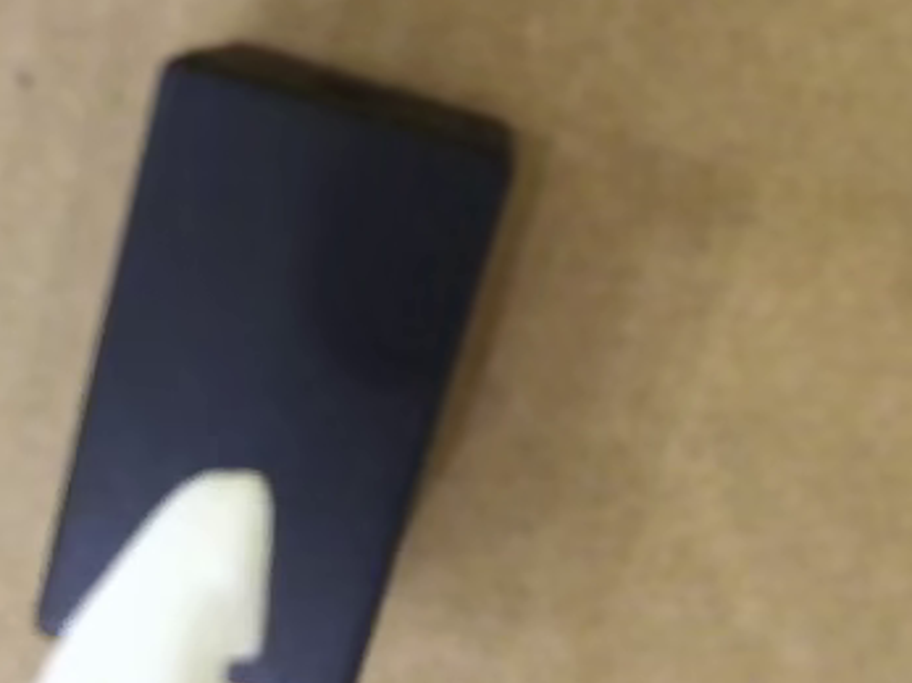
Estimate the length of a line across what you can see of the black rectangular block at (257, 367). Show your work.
Physical span ≈ 1.9 cm
Endpoints: (103, 327), (436, 415)
Span in the image = √((436 - 103)² + (415 - 327)²) = 344 px
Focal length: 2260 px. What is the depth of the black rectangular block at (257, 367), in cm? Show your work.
Depth = focal length × physical span / span in the image = 2260 × 1.9 / 344 = 12.5 cm
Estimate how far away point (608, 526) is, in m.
0.148
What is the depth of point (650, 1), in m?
0.138
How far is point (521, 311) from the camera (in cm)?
14.3
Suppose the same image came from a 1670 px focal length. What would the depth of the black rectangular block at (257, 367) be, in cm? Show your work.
Depth = focal length × physical span / span in the image = 1670 × 1.9 / 344 = 9.2 cm
